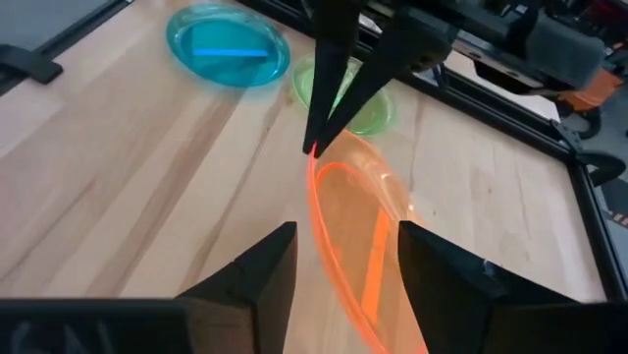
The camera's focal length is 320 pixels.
closest between the surface at (7, 182) and the surface at (72, 20) - the surface at (7, 182)
farther of the surface at (586, 181) and the surface at (44, 226) - the surface at (586, 181)
extra depth of the surface at (537, 105) over the surface at (215, 136) - 0.27m
